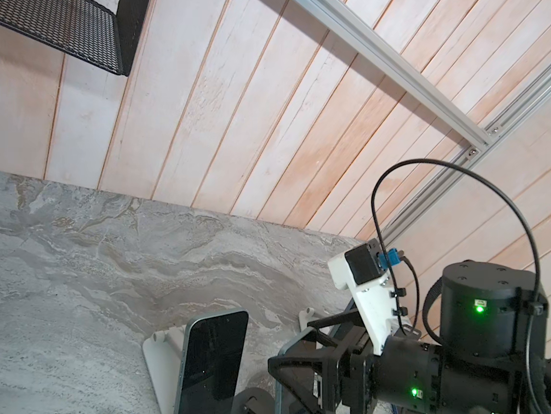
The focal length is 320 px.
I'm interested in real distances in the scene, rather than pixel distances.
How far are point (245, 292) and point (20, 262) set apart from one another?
293 mm

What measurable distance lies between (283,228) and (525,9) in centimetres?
58.3

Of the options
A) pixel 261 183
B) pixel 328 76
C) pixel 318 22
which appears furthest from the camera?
pixel 261 183

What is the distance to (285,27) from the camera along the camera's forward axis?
46.9cm

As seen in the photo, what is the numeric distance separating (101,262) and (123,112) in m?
0.191

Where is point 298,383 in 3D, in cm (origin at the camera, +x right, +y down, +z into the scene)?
(2.2, 15.4, 28.7)

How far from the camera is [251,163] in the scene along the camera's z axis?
0.601m

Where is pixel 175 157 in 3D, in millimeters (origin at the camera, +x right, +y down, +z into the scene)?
(-156, -70, 544)

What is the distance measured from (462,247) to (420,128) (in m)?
0.298

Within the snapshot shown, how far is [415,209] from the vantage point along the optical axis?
0.842m

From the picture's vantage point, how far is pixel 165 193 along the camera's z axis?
0.582 metres

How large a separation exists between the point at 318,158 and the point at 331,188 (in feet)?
0.320

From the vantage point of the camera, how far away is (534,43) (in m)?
0.617

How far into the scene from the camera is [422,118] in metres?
0.665

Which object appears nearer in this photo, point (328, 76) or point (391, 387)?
point (391, 387)

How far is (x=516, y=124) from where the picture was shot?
0.696m

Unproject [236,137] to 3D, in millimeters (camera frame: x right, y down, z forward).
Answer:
(-61, -104, 556)

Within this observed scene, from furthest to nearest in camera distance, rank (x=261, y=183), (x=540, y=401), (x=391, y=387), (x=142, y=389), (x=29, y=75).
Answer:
(x=261, y=183) > (x=29, y=75) > (x=142, y=389) > (x=391, y=387) > (x=540, y=401)

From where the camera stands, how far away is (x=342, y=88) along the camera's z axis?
0.561m

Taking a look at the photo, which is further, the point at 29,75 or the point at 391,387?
the point at 29,75

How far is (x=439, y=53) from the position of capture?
1.873ft

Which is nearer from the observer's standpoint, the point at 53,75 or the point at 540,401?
the point at 540,401

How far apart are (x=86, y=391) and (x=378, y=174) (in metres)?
0.642
